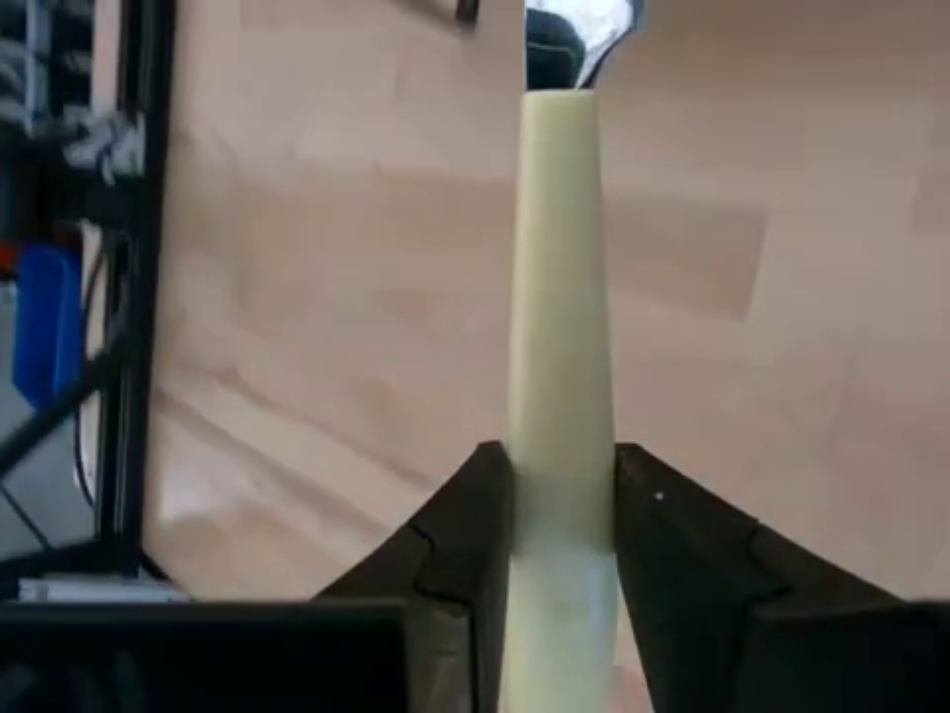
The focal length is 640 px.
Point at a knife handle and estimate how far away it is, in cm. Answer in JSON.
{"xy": [563, 575], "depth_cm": 10.0}
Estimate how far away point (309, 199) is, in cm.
47.4
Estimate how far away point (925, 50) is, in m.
0.236
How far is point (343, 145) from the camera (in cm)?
44.6
